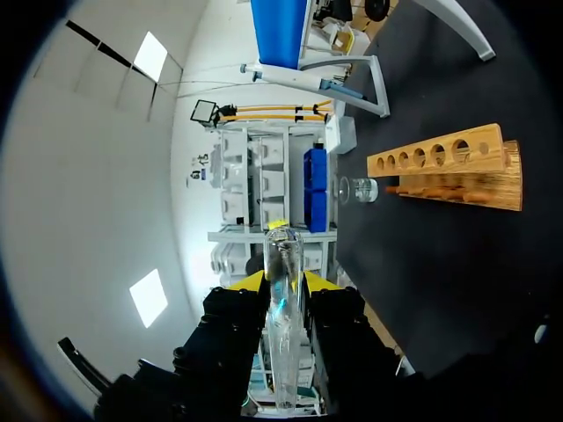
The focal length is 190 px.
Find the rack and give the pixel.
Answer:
(449, 168)

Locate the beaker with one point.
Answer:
(356, 188)

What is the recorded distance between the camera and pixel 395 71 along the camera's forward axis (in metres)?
0.252

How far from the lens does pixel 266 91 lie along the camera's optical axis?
2.217m

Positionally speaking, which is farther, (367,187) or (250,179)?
(250,179)

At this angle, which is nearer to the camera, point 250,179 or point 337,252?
point 337,252

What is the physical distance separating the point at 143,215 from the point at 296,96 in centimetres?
251.0

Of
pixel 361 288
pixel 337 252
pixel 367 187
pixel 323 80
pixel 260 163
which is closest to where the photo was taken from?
pixel 323 80

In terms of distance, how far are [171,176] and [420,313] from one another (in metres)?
2.922

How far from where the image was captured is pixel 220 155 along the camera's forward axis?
7.590 feet

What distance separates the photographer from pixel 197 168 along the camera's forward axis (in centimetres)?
234.1

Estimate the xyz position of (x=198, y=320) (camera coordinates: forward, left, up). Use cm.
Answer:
(264.2, 159.0, -210.2)

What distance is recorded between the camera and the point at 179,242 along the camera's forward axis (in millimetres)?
2467

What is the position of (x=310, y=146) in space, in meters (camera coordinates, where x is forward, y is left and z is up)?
(2.337, -0.335, 0.776)

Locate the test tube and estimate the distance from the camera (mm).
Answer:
(284,316), 123 mm

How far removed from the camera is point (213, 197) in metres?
2.393

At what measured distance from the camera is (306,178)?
2245 mm

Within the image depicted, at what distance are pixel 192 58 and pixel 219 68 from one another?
68.5 centimetres

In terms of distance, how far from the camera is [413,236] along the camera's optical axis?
0.271m

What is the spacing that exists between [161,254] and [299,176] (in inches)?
86.28
